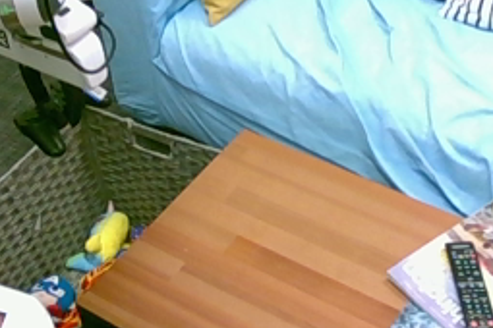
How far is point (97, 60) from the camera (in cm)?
108.2
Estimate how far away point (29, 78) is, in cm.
116.6
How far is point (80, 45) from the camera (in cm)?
105.3
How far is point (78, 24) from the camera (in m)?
1.041
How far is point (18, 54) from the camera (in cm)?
112.8
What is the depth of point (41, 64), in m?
1.113
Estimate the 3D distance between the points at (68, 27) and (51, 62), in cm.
8.6
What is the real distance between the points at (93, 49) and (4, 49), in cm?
16.0
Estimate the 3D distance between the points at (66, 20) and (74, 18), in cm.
1.1
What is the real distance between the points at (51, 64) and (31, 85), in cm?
9.4
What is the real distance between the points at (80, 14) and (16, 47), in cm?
13.1
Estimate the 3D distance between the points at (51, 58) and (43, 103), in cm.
13.2
